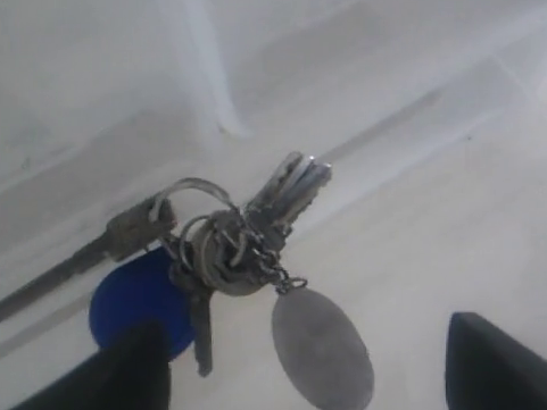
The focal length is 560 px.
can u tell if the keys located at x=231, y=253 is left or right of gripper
Left.
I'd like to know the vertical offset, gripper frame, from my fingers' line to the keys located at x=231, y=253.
0.7 centimetres up.
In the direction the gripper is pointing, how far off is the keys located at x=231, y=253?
5.1 centimetres.
